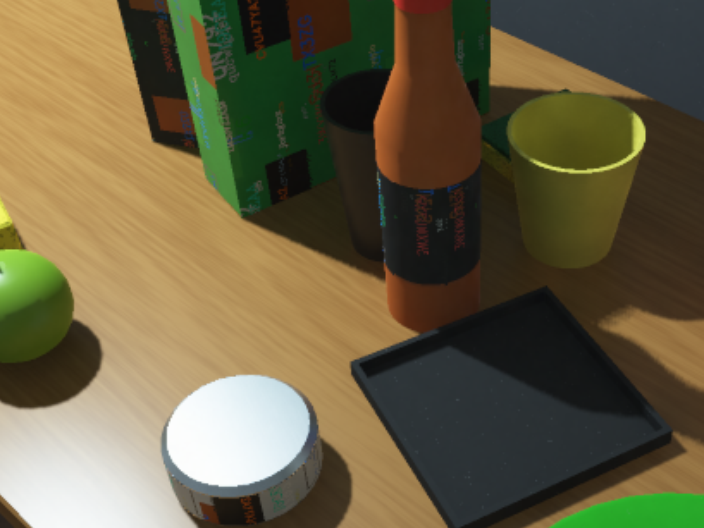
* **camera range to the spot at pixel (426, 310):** 67.3 cm
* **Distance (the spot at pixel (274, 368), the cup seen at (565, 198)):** 20.7 cm
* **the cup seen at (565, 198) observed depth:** 67.0 cm
